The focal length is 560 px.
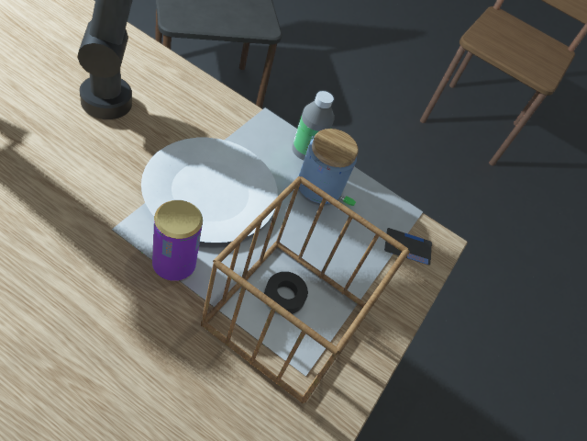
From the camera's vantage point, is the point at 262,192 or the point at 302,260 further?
the point at 262,192

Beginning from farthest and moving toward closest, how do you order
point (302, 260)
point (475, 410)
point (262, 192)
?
point (475, 410), point (262, 192), point (302, 260)

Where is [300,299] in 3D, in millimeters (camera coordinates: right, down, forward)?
(11, 120, 852)

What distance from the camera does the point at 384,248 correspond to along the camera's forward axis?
97.1 cm

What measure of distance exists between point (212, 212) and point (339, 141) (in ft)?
0.810

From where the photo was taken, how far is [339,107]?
8.466 ft

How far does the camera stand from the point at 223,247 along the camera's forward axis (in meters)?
0.899

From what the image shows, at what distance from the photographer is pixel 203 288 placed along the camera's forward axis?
848 millimetres

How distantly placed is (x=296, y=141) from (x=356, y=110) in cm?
162.1

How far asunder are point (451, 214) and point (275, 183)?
151.5 centimetres

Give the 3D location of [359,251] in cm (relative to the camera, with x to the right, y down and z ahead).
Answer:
(11.3, 5.3, 95.6)

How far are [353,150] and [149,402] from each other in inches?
19.85

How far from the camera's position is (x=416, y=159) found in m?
2.485

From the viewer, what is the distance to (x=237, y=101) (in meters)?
1.115

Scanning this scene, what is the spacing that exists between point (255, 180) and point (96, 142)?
11.12 inches

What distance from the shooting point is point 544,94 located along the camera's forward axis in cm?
223.3

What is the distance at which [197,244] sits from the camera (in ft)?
2.619

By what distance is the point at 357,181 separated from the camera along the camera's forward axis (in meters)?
1.054

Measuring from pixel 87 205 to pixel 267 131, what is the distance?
36.6 centimetres

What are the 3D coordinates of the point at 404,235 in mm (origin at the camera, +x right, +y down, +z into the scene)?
(200, 27, 999)

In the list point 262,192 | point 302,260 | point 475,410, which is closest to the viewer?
point 302,260

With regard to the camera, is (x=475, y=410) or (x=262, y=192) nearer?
(x=262, y=192)
